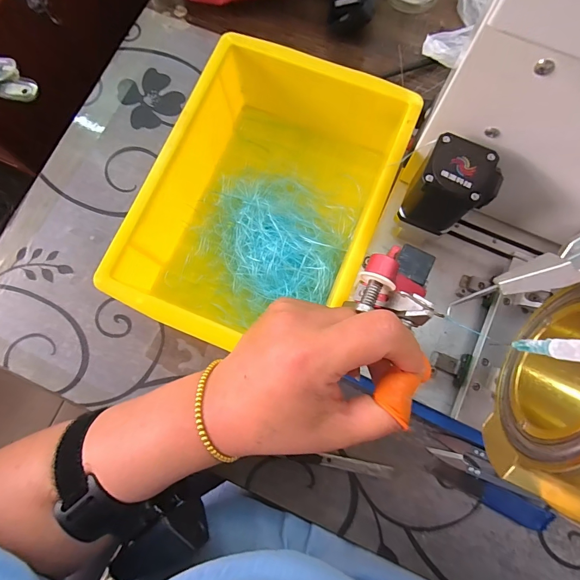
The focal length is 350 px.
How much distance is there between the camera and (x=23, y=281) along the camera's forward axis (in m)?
0.34

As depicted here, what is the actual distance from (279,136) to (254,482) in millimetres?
329

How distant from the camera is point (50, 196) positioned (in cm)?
35.3

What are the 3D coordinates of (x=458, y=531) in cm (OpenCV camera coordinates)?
(13.8, 19.7, 28.7)

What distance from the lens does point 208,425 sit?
0.639 ft

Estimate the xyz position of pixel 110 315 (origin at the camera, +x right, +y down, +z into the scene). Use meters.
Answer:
(-0.167, 0.023, 0.326)

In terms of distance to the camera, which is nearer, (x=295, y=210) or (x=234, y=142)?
(x=295, y=210)

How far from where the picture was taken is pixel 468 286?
0.986 feet

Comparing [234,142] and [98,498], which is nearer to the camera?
[98,498]

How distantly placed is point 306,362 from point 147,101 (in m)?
0.35

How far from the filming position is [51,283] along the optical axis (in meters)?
0.33

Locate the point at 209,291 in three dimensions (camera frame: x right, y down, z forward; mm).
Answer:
(-74, 1, 325)

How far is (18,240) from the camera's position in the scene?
1.130 ft

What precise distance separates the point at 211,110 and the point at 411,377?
0.28 meters

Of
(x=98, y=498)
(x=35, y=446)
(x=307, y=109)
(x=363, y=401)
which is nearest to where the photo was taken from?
(x=363, y=401)

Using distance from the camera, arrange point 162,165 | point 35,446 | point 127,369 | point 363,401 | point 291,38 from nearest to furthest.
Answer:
1. point 363,401
2. point 35,446
3. point 162,165
4. point 127,369
5. point 291,38

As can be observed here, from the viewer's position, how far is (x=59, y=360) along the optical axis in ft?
1.05

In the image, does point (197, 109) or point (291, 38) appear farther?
point (291, 38)

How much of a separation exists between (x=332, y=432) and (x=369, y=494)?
0.16 m

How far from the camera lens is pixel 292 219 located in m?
0.32

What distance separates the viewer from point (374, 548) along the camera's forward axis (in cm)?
28.5
